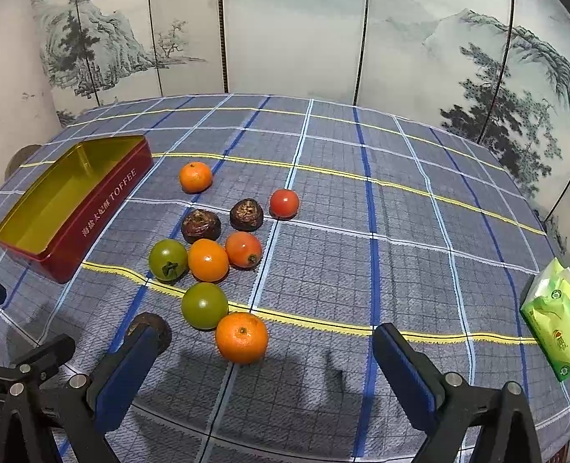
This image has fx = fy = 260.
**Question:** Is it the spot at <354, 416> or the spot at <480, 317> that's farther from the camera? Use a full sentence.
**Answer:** Seen from the camera, of the spot at <354, 416> and the spot at <480, 317> the further one is the spot at <480, 317>.

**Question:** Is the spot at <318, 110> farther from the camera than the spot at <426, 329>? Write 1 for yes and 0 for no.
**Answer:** 1

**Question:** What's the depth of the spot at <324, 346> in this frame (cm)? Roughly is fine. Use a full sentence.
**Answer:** In camera coordinates, the spot at <324, 346> has a depth of 19 cm.

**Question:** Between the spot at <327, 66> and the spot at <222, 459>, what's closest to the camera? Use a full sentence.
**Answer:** Between the spot at <327, 66> and the spot at <222, 459>, the one that comes first in depth is the spot at <222, 459>.

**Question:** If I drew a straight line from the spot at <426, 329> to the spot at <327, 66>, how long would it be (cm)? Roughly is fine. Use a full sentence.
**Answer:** The Euclidean distance from the spot at <426, 329> to the spot at <327, 66> measures 90 cm.

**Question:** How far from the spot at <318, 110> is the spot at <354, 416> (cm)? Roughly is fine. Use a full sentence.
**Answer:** A string stretched from the spot at <354, 416> to the spot at <318, 110> would measure 55 cm.

